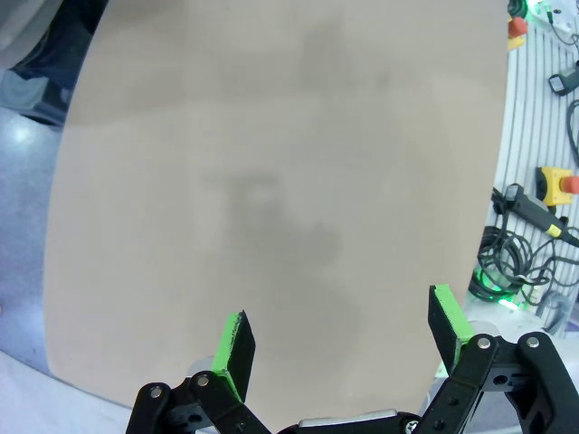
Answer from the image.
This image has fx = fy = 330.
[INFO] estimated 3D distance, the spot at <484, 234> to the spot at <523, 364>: 57.7 cm
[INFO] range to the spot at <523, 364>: 7.8 cm
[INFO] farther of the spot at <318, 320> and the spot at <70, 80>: The spot at <70, 80>
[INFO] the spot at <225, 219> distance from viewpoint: 38.7 cm
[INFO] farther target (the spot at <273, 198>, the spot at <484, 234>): The spot at <484, 234>
